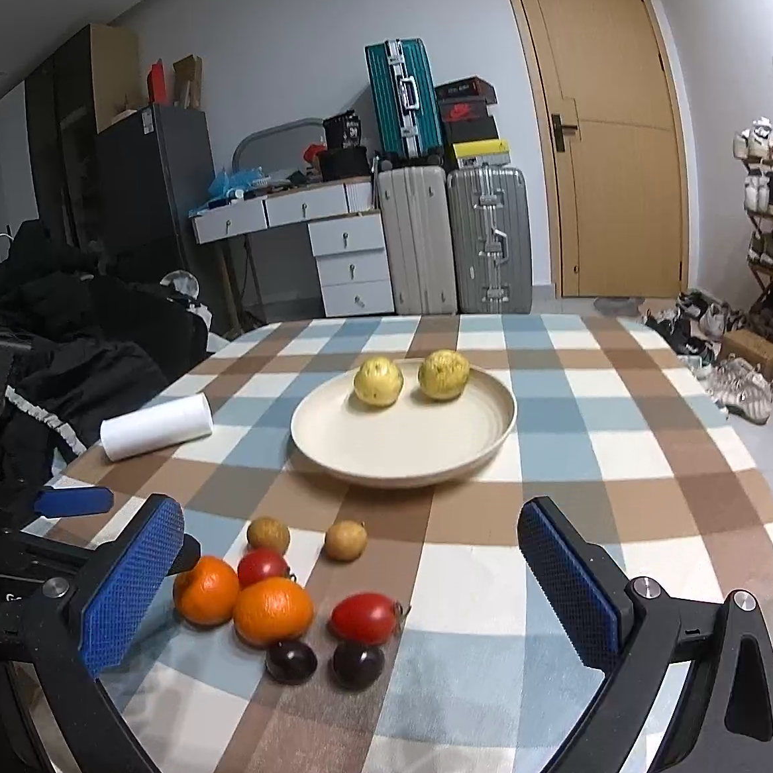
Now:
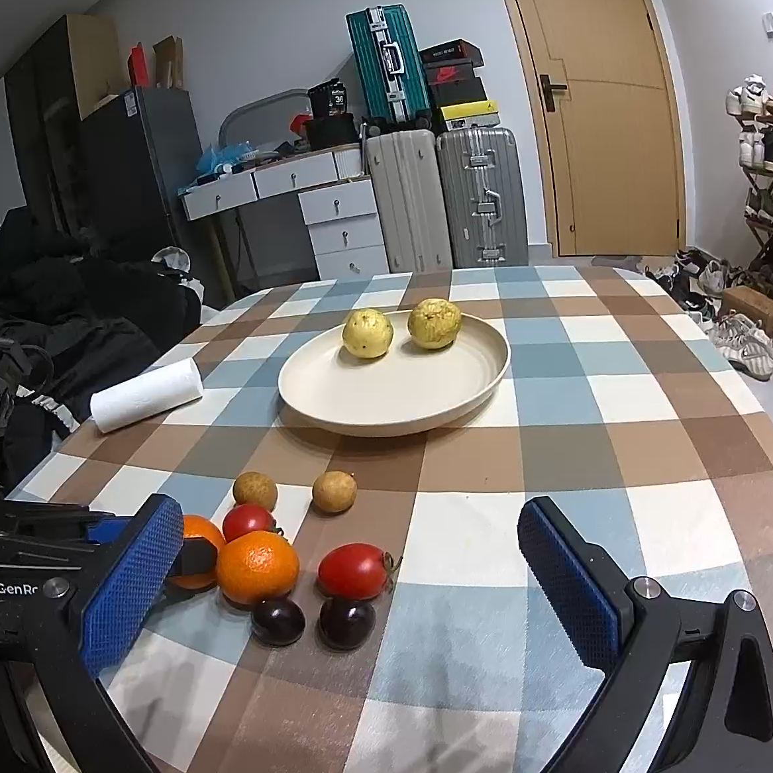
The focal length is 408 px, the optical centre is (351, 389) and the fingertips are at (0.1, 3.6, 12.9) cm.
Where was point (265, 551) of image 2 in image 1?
[283, 597]
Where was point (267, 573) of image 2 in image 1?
[284, 618]
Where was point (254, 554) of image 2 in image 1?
[273, 600]
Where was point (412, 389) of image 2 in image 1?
[421, 440]
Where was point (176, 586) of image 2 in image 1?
[189, 621]
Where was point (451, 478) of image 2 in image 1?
[457, 531]
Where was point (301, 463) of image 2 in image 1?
[312, 509]
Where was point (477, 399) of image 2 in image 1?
[485, 455]
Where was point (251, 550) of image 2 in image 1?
[269, 596]
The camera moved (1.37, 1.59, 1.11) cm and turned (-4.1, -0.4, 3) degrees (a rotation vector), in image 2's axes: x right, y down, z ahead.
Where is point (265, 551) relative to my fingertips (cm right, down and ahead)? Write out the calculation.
In image 1: (283, 597)
Lens distortion: noticeable, but triangulation still works here
Corrected for the turn = (283, 597) rotated by (4.1, 0.4, -3) degrees = (298, 564)
Parallax in x = 298 - 265 = 33 px
Pixels from centre = 298 - 351 = -53 px
Depth = (focal length * move right - pixels from centre * move ahead) / parallax = (408 * 1.37 - (-53) * 1.11) / 33 = (558.96 - (-58.83)) / 33 = 617.79 / 33 = 18.7 cm
Right of the camera: about -4.2 cm
Down from the camera: about 8.0 cm
From the fingertips = (right, down, depth) - fingertips = (-4.2, 8.0, 18.7) - (0.1, 3.6, 12.9) = (-4.3, 4.4, 5.8) cm
Between the fingers? no
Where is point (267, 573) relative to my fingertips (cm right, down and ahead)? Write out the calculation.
In image 1: (284, 618)
Lens distortion: noticeable, but triangulation still works here
Corrected for the turn = (284, 618) rotated by (4.1, 0.4, -3) degrees = (300, 584)
Parallax in x = 300 - 267 = 33 px
Pixels from centre = 300 - 351 = -51 px
Depth = (focal length * move right - pixels from centre * move ahead) / parallax = (408 * 1.37 - (-51) * 1.11) / 33 = (558.96 - (-56.61)) / 33 = 615.57 / 33 = 18.7 cm
Right of the camera: about -4.2 cm
Down from the camera: about 9.2 cm
From the fingertips = (right, down, depth) - fingertips = (-4.2, 9.2, 18.7) - (0.1, 3.6, 12.9) = (-4.3, 5.6, 5.8) cm
Between the fingers? no
